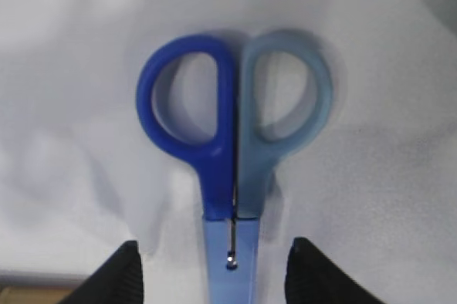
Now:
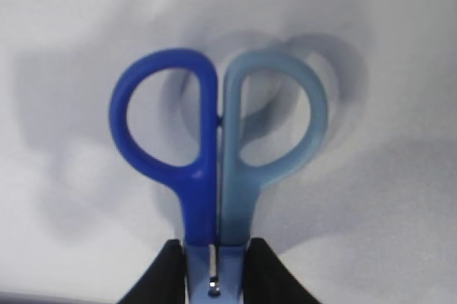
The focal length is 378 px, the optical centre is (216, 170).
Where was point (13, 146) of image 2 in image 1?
out of view
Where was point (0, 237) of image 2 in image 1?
out of view
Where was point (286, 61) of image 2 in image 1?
moved
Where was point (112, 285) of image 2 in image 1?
[49, 252]
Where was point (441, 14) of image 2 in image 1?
out of view
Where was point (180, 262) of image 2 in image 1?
on the gripper
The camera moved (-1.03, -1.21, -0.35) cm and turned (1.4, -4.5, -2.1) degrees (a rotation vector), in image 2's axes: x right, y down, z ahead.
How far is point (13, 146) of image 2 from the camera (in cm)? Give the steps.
Match in image 1: out of view, so can't triangulate
Depth ≈ 11.7 cm
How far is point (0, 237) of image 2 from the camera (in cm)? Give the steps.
Match in image 1: out of view, so can't triangulate
Depth ≈ 13.3 cm
